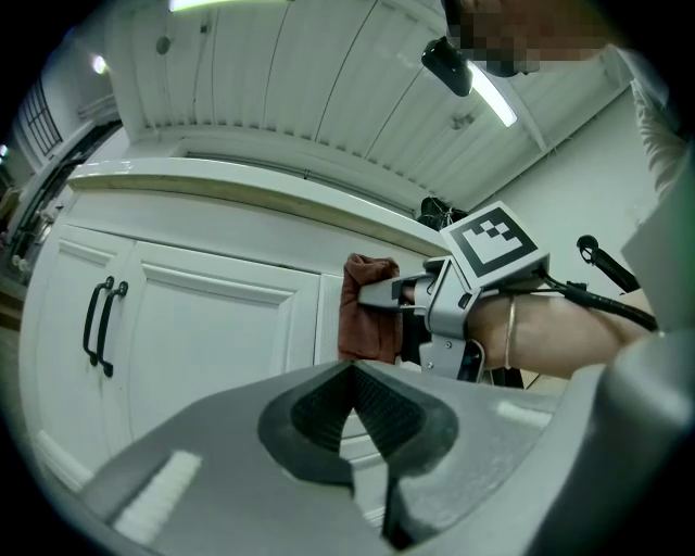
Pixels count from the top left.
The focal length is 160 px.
Query: Let me know the depth of the surface at (237, 350). Use centimeters.
Result: The depth is 16.2 centimeters.
Query: What is the depth value of the surface at (456, 306), in centimeters?
Result: It's about 10.5 centimeters away.
Query: need distance the surface at (378, 180) to the surface at (237, 350)
Use centimeters.
Result: 249.7 centimeters
Query: How far from the camera would you say the surface at (378, 180) is, in centimeters?
Result: 210.1 centimeters or so.
